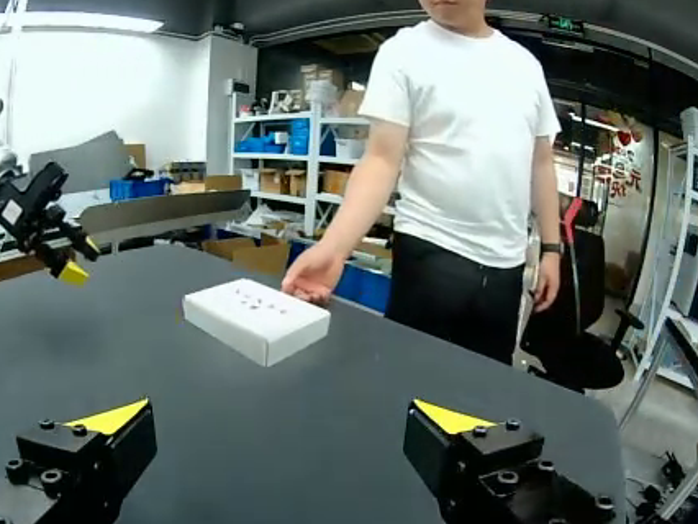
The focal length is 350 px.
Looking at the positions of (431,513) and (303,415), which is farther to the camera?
(303,415)

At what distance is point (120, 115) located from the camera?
268.2cm

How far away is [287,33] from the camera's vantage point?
336.8cm

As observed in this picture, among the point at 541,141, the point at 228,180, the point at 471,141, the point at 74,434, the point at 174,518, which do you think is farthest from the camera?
the point at 228,180

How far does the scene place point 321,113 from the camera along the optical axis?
292.6 cm

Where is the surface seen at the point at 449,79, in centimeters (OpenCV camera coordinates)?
(21.7, -36.5, 60.9)

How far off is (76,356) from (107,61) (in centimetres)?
354.4

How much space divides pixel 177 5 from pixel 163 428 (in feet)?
13.090

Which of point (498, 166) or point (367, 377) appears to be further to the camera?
point (498, 166)

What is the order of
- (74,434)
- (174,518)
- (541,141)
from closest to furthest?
(74,434), (174,518), (541,141)

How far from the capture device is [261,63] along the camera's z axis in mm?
3781

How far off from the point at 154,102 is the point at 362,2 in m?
2.362

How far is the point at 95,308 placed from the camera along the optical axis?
499mm

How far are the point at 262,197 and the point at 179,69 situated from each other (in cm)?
183.0

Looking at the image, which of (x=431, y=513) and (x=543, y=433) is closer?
(x=431, y=513)

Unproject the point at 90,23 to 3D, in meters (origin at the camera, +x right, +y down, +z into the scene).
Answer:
(-2.202, -2.340, 1.951)

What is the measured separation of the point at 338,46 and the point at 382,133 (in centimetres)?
407.3

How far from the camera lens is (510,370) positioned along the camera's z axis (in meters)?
0.492

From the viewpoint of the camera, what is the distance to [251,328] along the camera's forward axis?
0.452 meters

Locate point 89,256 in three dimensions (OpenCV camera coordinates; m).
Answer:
(-0.396, -0.017, 0.424)

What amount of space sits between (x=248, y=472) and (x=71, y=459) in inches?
10.25

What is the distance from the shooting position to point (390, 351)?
1.690ft

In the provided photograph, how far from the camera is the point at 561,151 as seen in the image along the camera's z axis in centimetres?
418.5
